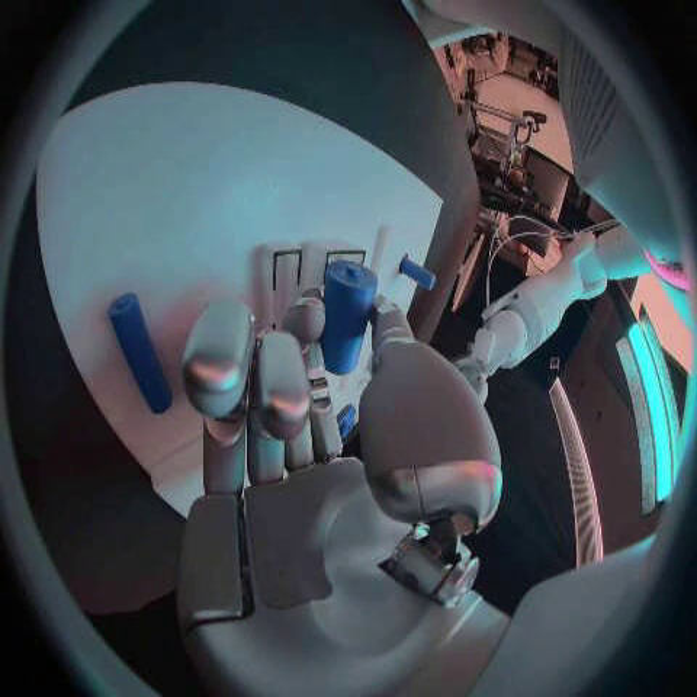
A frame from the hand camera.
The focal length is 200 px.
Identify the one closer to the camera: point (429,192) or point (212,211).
Point (212,211).
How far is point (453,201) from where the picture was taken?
I'd estimate 29.1 cm.
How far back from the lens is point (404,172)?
I'd estimate 15.7 cm.
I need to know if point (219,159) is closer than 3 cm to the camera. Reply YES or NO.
NO
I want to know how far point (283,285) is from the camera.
11.1 cm, roughly.
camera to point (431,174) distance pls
Looks like 19.6 cm.
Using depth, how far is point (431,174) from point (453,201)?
Around 13.9 cm.
